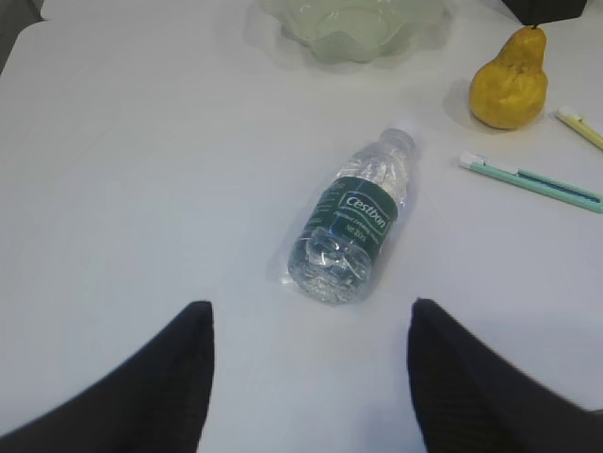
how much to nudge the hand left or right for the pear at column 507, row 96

18.0 cm right.

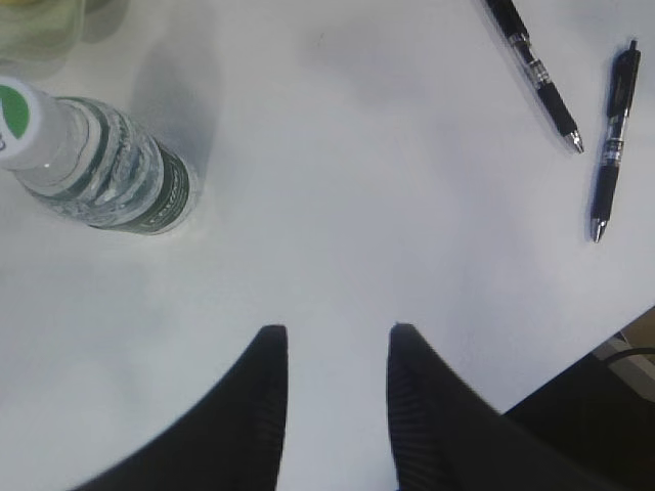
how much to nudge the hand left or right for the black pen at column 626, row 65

20.9 cm right.

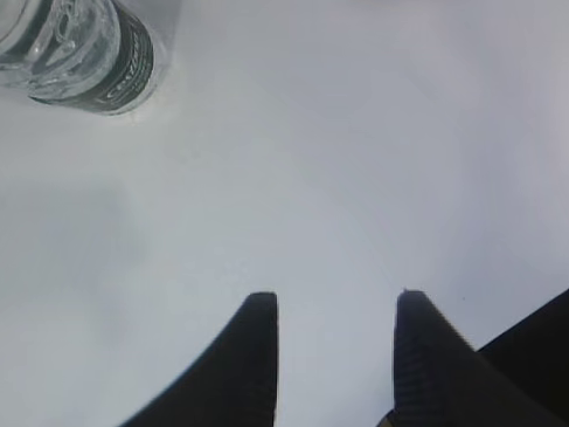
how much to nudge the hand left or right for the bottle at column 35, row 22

10.9 cm left.

